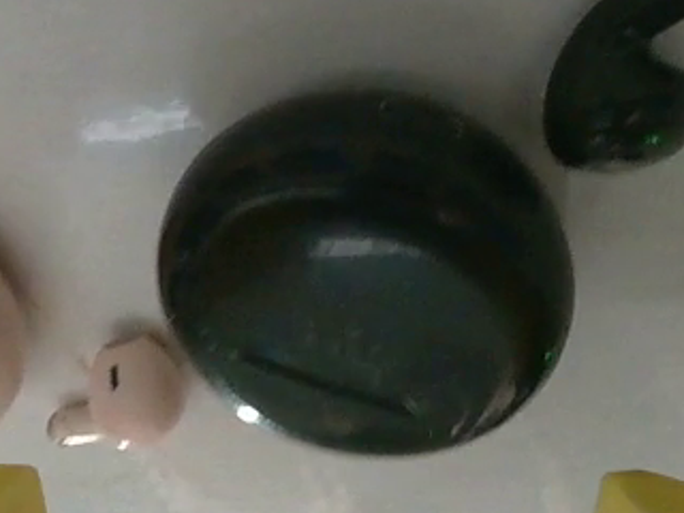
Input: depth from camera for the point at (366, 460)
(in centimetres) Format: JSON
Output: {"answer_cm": 14.2}
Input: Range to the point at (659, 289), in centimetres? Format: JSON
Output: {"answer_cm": 10.9}
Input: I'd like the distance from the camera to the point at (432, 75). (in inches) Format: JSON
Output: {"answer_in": 3.8}
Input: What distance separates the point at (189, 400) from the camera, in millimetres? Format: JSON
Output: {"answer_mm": 140}
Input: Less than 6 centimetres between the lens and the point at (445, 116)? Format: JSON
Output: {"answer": false}
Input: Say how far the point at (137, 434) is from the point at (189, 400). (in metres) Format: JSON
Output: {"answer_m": 0.013}
